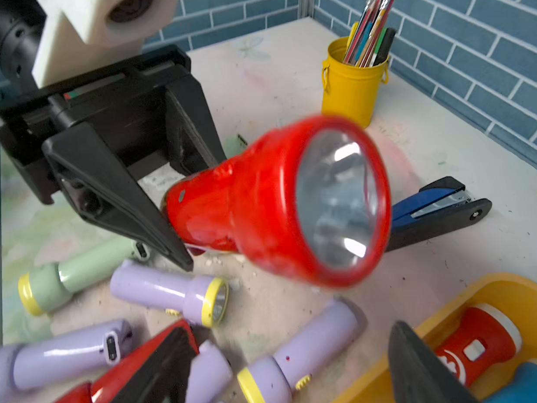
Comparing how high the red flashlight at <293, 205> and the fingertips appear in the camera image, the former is higher.
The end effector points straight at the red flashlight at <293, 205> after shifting 0.002 meters to the right and 0.051 meters up.
